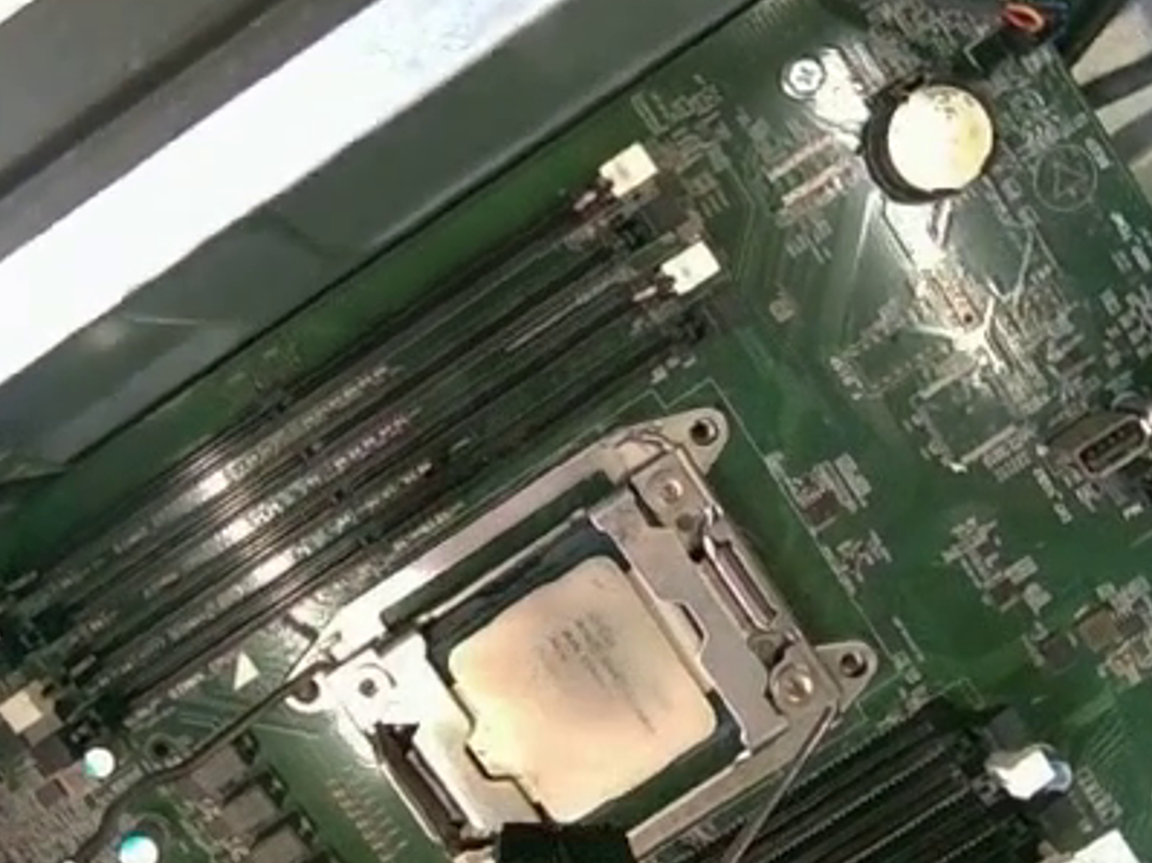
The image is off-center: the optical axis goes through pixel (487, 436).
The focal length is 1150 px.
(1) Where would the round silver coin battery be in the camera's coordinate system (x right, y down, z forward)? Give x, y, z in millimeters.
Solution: (84, -57, 217)
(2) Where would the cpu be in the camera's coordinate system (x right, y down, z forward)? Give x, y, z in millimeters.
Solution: (18, 52, 225)
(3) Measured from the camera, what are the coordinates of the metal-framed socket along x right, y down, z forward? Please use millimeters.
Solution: (42, 21, 226)
